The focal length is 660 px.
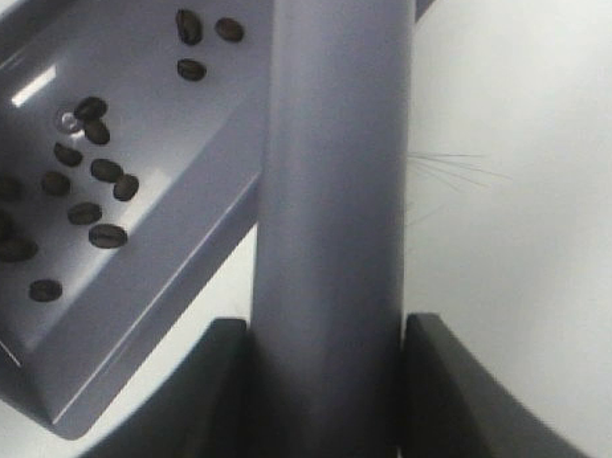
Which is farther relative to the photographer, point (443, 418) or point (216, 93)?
point (216, 93)

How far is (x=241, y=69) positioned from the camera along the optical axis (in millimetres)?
223

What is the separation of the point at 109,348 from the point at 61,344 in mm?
15

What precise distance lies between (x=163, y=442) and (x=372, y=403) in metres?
0.04

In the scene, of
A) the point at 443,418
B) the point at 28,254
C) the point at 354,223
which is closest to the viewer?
the point at 443,418

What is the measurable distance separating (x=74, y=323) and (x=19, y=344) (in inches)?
0.71

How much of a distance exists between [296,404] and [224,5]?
0.16 meters

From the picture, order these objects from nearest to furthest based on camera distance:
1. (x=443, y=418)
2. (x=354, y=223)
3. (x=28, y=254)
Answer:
(x=443, y=418) < (x=354, y=223) < (x=28, y=254)

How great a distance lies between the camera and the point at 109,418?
22.2cm

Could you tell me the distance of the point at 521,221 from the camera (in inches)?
9.14

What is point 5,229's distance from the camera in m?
0.22

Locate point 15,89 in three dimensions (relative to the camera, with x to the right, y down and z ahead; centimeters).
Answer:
(-9.5, -4.6, 21.9)

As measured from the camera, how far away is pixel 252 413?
0.323ft

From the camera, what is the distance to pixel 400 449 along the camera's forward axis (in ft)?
0.34

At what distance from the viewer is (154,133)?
0.728ft

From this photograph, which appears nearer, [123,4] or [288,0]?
[288,0]

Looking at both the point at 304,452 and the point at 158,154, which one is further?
the point at 158,154

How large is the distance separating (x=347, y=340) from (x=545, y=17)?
176 millimetres

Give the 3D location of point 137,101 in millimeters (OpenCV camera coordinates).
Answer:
(-56, -43, 221)

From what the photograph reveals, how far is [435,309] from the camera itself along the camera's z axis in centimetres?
23.0

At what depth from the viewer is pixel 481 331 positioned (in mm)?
231

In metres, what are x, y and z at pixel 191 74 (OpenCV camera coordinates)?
(-0.038, -0.052, 0.220)

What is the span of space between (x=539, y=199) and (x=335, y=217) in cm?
14.7
